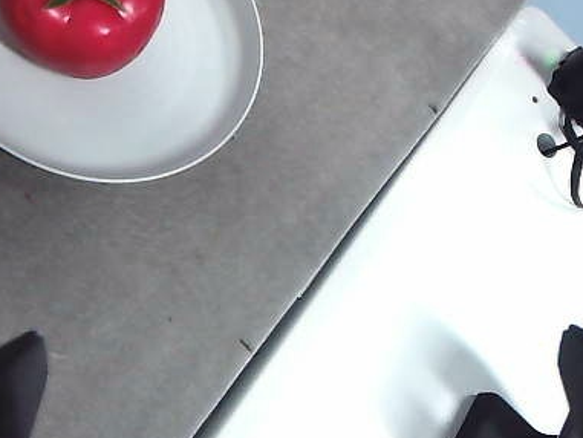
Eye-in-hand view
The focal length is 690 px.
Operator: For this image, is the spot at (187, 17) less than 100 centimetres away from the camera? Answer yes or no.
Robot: Yes.
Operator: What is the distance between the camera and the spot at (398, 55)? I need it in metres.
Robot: 0.491 metres.
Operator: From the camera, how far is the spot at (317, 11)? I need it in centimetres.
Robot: 46.8 centimetres.
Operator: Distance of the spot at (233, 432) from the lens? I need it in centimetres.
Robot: 38.3 centimetres.
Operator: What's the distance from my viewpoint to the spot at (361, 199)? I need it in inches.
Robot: 17.7 inches.
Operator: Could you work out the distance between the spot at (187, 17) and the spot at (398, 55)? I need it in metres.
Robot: 0.157 metres.
